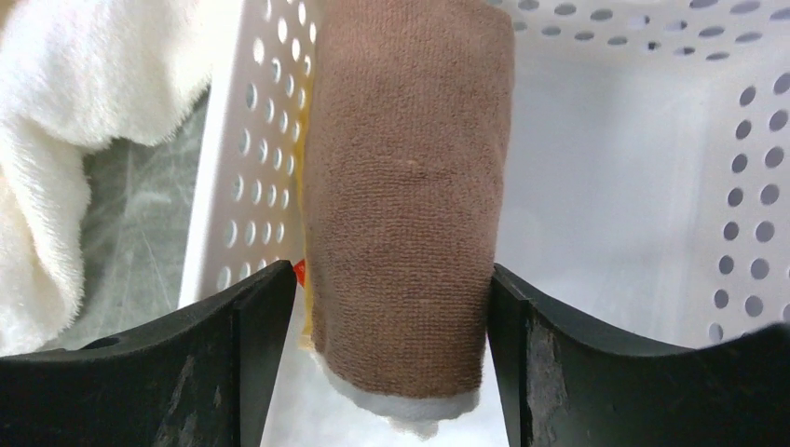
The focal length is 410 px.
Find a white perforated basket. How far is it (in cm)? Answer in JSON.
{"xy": [646, 225], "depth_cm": 19.2}
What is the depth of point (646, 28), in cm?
16.6
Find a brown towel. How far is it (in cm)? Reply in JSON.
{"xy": [410, 132], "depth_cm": 11.6}
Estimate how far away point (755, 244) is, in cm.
17.5
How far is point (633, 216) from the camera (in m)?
0.192
